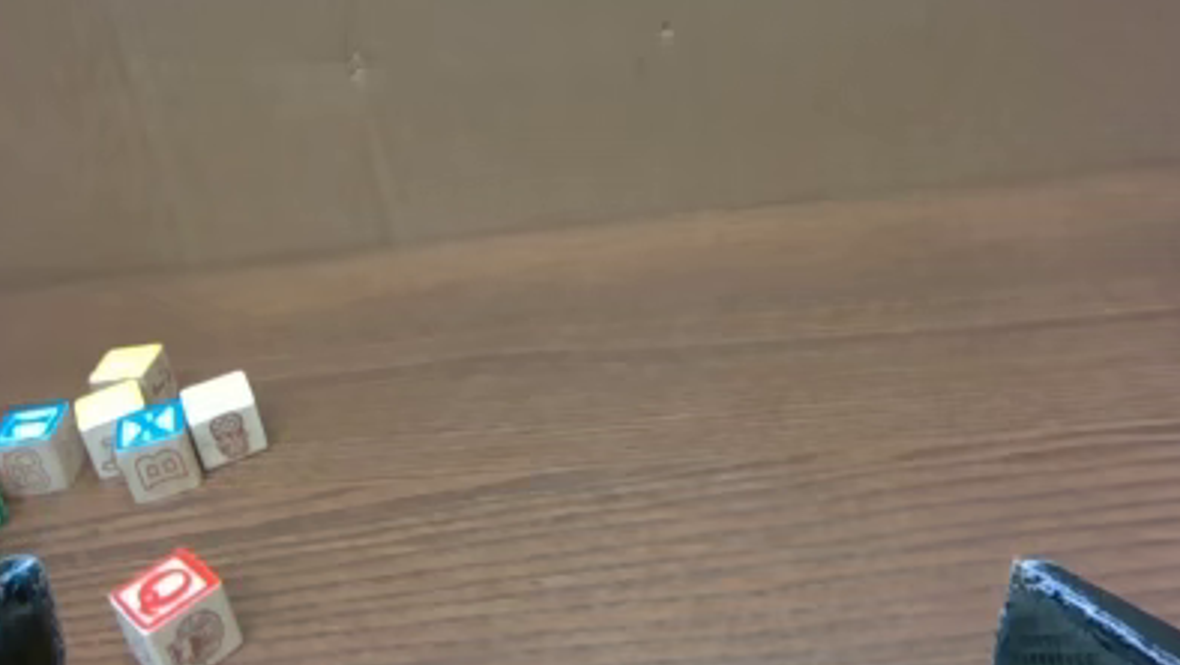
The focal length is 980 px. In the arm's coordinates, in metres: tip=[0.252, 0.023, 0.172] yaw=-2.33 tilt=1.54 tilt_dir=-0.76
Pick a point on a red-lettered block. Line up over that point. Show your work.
Red-lettered block: at (175, 606)
Spot straight below the gripper: below the image
Gap right in the image ≈ -0.146 m
Gap up in the image ≈ 0.174 m
Image right, in the arm's axes = (cos(yaw), sin(yaw)) = (cos(-2.33), sin(-2.33)) = (-0.688, -0.725)
Image up, in the arm's axes = (-sin(yaw), cos(yaw)) = (0.725, -0.688)
Move = gap right * image right + gap up * image up = -0.146 * (-0.688, -0.725) + 0.174 * (0.725, -0.688) = (0.227, -0.014) m
Goal = tip + move = (0.252, 0.023) + (0.227, -0.014) = (0.479, 0.009) m
Distance to move = sqrt(0.227^2 + (-0.014)^2) = 0.227 m
Lined up before moving (within 0.02 m)? 0.227 >= 0.02, so no
